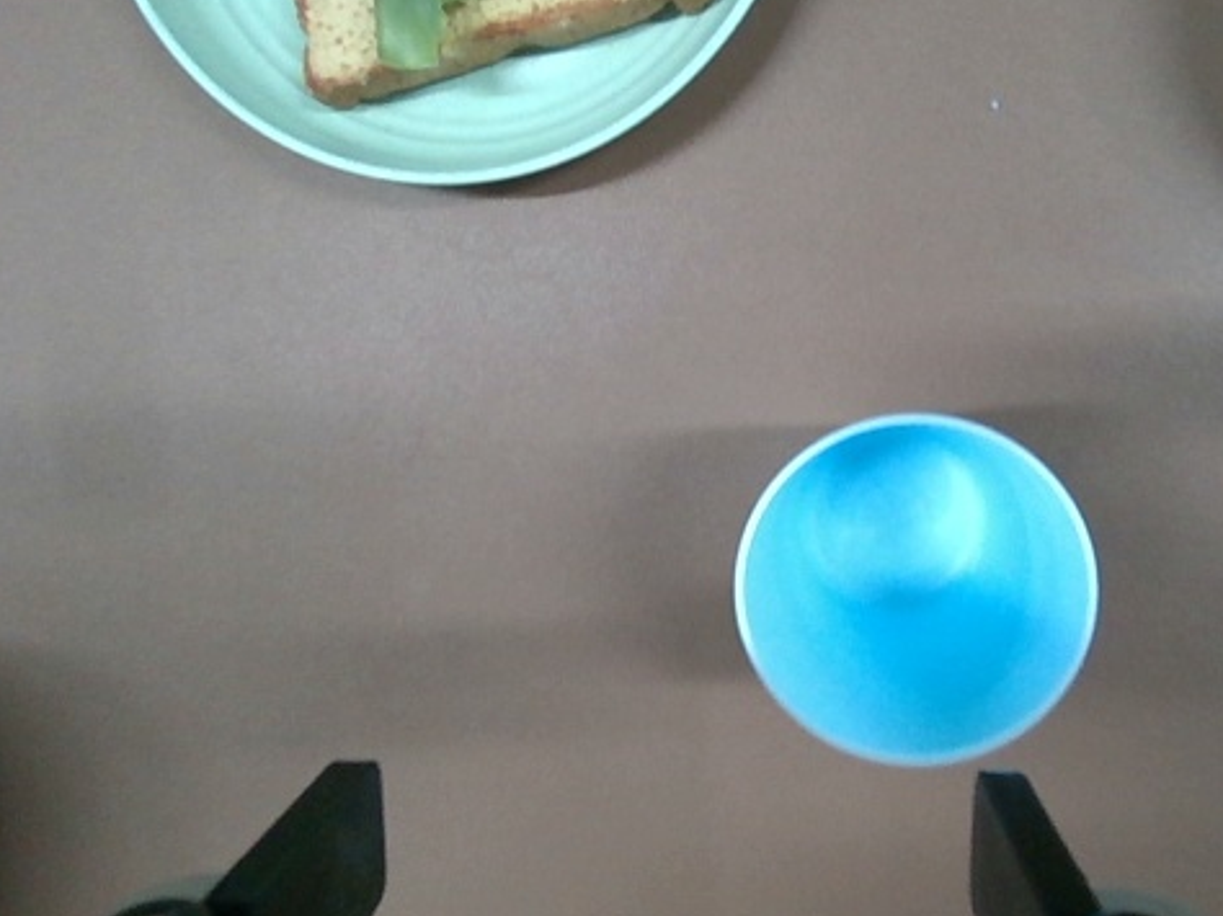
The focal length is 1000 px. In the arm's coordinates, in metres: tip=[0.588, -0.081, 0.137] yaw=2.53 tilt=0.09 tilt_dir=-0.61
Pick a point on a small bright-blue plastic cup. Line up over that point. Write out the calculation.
Small bright-blue plastic cup: pixel (917, 587)
Where the gripper would land: (750, 610)
Offset right in the picture ≈ 0.049 m
Offset up in the picture ≈ 0.008 m
Picture right, in the arm's axes = (cos(yaw), sin(yaw)) = (cos(2.53), sin(2.53)) = (-0.819, 0.574)
Picture up, in the arm's axes = (-sin(yaw), cos(yaw)) = (-0.574, -0.819)
Move = offset right × picture right + offset up × picture up = 0.049 × (-0.819, 0.574) + 0.008 × (-0.574, -0.819) = (-0.045, 0.022) m
Target = tip + move = (0.588, -0.081) + (-0.045, 0.022) = (0.543, -0.059) m
Distance to move = √((-0.045)² + 0.022²) = 0.050 m
Lined up already (within 0.02 m)? 0.050 ≥ 0.02, so no
